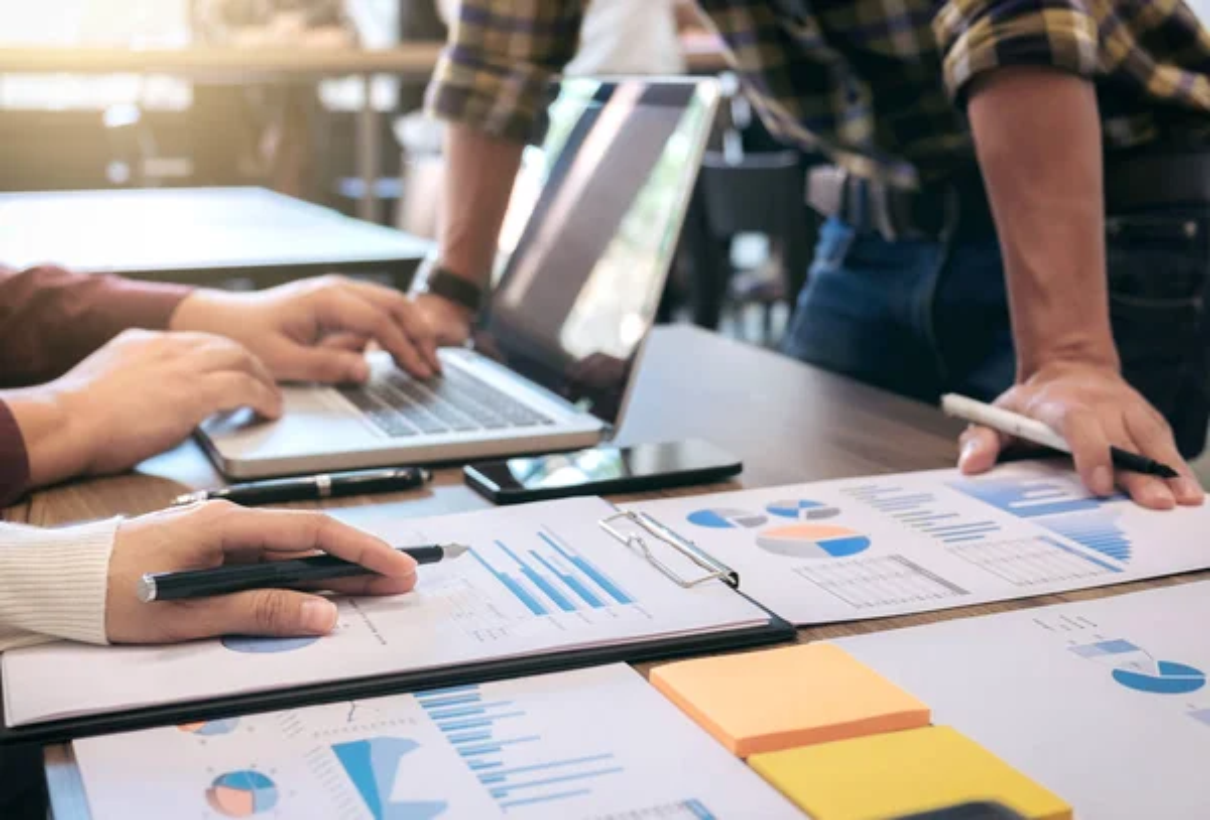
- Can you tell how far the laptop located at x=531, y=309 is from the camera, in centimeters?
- 122.8cm
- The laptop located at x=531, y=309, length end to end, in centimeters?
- 32.1cm
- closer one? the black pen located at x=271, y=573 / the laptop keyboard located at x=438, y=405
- the black pen
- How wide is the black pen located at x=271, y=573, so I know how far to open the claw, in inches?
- 0.4in
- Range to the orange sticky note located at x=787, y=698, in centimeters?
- 75.9cm
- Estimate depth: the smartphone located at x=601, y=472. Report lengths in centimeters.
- 100.9cm
